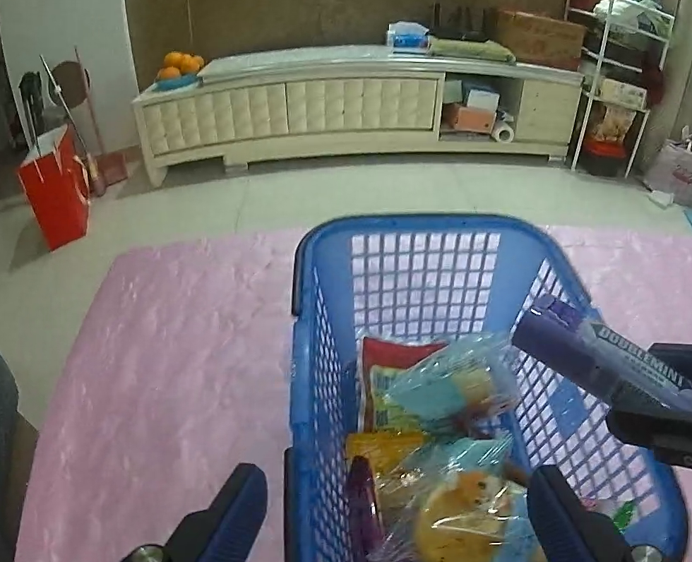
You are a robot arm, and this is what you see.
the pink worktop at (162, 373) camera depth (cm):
36
